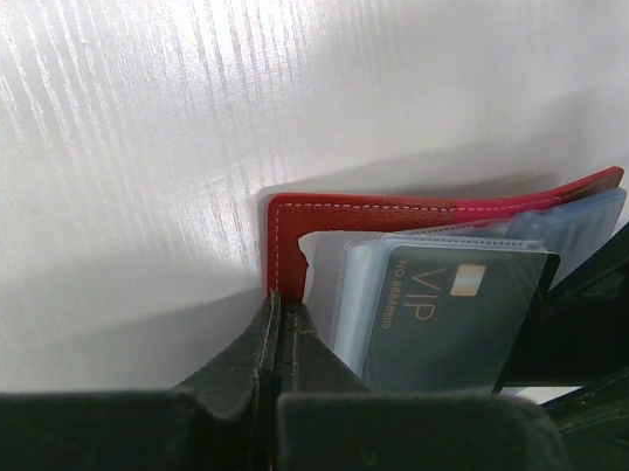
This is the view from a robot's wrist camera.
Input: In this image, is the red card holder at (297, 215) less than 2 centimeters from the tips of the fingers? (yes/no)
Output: No
